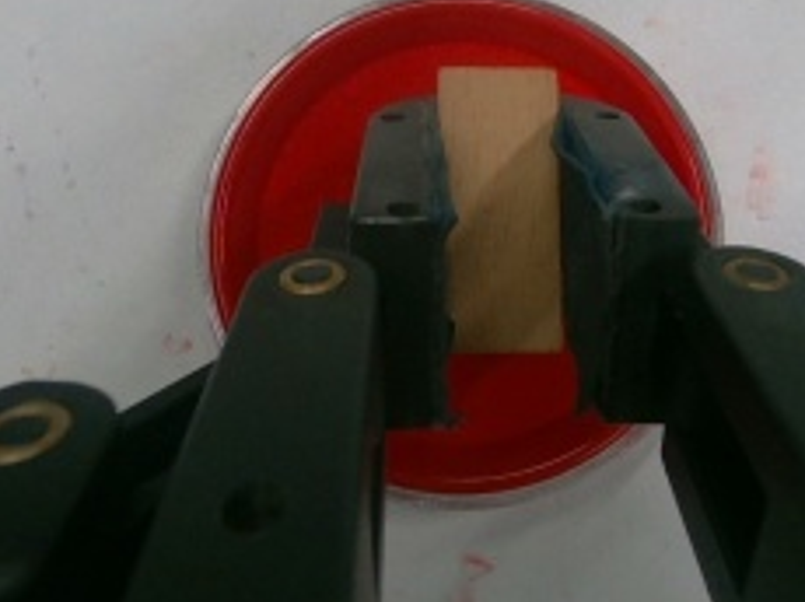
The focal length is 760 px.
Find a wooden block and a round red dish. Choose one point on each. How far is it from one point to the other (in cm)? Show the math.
Wooden block: pixel (498, 99), depth ≈ 10.4 cm
Round red dish: pixel (365, 64), depth ≈ 12.1 cm
Difference in the image plane ≈ 2.2 cm
Depth difference = 12.1 - 10.4 = 1.7 cm
Straight-line distance = √(difference in the image plane² + depth difference²) = √(2.2² + 1.7²) = 2.8 cm
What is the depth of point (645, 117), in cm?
11.7
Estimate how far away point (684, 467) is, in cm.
8.1
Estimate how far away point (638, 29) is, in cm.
13.4
